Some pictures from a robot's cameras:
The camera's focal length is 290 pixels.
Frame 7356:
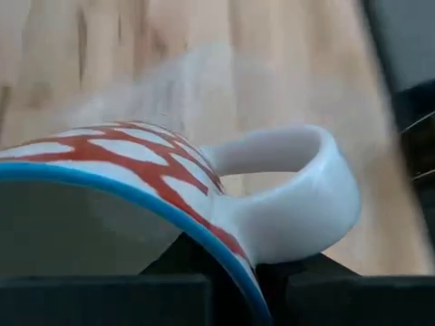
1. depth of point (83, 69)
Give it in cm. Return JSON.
{"value_cm": 27.1}
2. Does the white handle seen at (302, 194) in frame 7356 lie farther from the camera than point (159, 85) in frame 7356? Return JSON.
{"value": false}
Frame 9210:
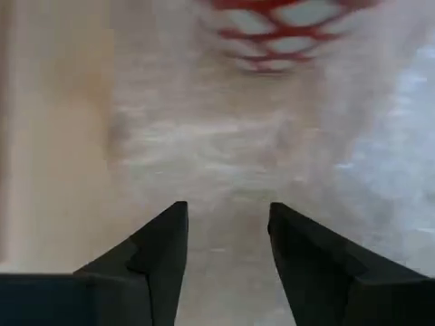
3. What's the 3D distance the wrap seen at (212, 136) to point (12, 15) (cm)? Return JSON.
{"value_cm": 11.2}
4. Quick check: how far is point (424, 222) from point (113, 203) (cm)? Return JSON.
{"value_cm": 12.6}
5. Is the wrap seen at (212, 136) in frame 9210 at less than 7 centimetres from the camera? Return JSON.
{"value": false}
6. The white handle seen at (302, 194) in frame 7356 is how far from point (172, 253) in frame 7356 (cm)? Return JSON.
{"value_cm": 3.4}
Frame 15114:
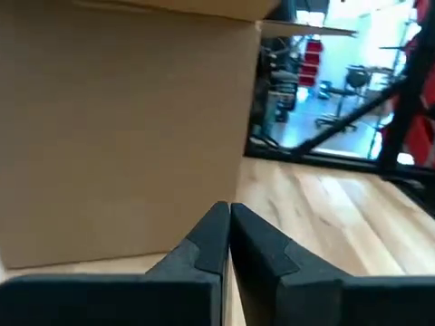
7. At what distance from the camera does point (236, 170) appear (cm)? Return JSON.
{"value_cm": 33.3}
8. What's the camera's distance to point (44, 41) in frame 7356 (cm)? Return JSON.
{"value_cm": 28.1}
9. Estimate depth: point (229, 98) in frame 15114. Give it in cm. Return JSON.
{"value_cm": 29.3}
